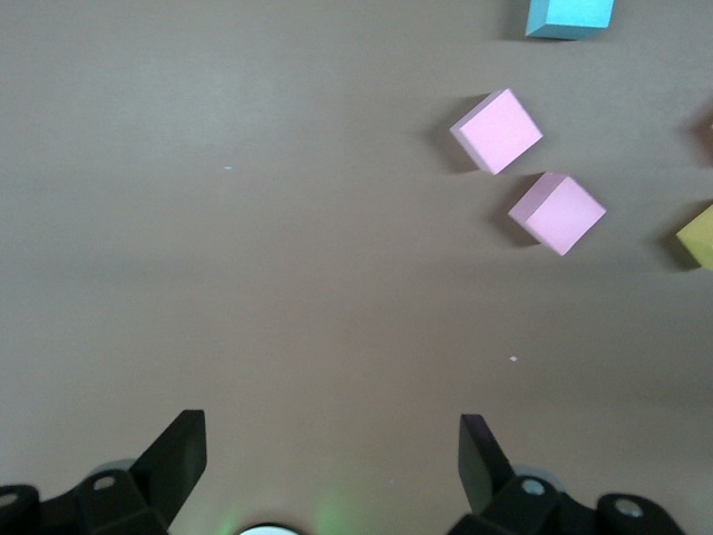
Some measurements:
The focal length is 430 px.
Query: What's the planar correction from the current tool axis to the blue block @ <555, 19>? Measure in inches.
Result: 7.6 in right / 11.0 in up
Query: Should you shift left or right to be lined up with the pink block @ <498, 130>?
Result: Right
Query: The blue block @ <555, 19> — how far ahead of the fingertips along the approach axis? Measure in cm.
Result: 26.4 cm
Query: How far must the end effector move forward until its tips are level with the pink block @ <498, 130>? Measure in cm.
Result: 28.4 cm
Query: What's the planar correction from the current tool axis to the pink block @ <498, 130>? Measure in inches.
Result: 5.8 in right / 7.1 in up
